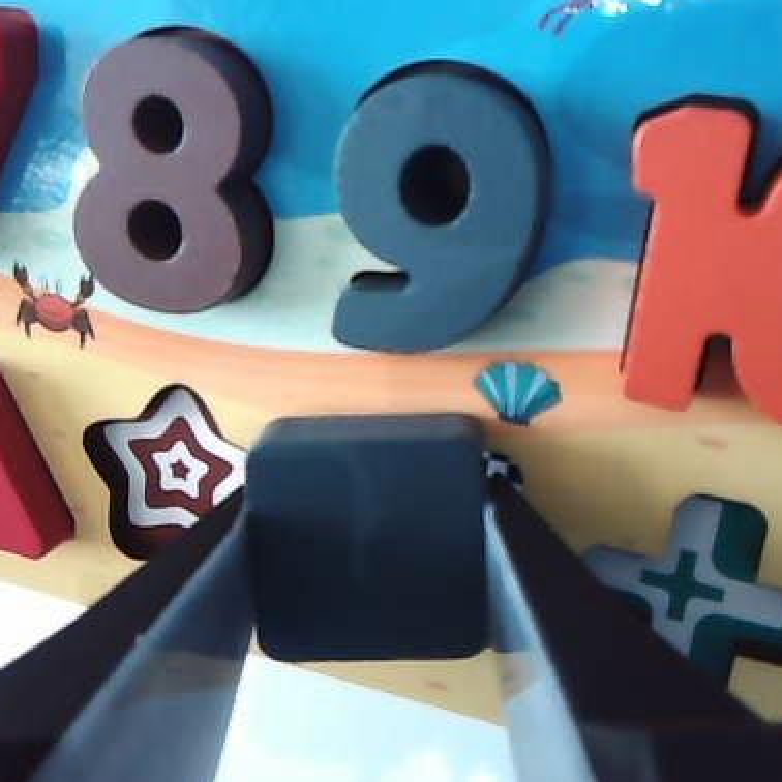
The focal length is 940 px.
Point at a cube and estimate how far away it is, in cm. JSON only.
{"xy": [369, 538], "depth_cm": 12.6}
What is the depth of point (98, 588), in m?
0.165
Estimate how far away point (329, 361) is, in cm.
14.0
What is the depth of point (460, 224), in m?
0.120
